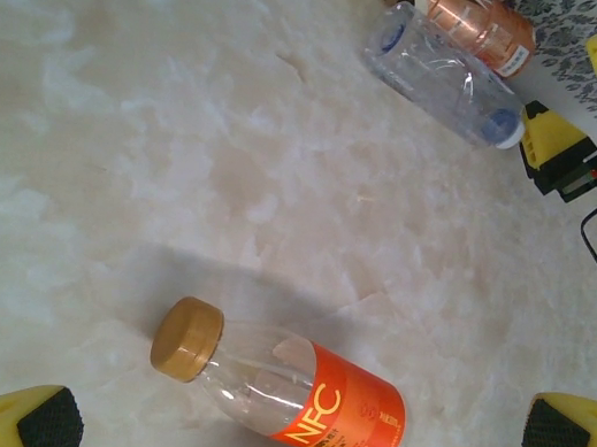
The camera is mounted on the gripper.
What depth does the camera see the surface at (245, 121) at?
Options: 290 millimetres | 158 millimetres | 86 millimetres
290 millimetres
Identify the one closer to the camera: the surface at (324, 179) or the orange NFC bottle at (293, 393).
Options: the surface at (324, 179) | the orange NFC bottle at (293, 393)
the orange NFC bottle at (293, 393)
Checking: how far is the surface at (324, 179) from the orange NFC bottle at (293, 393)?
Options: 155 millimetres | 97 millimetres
155 millimetres
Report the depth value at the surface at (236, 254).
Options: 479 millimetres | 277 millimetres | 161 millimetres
277 millimetres
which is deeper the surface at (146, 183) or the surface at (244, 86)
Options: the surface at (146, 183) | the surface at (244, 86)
the surface at (244, 86)
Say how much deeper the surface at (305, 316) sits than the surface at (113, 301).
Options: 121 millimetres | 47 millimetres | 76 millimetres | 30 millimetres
76 millimetres
